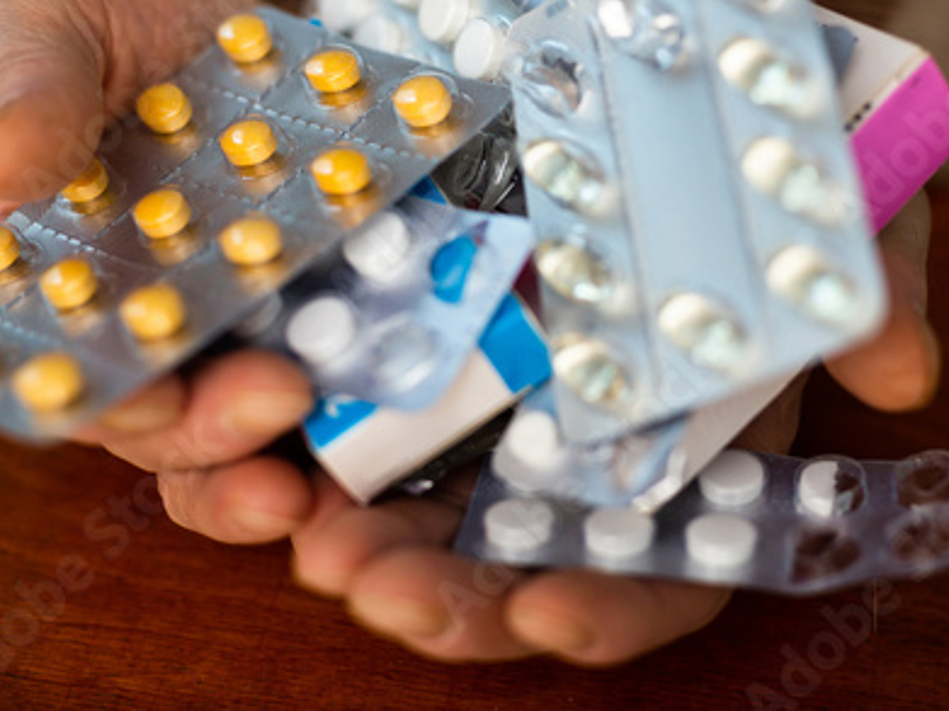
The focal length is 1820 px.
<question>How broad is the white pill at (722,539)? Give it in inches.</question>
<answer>0.5 inches.</answer>
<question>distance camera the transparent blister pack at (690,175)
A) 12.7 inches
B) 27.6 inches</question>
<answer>A</answer>
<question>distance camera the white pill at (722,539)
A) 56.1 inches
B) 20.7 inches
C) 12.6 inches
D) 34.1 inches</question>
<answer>C</answer>
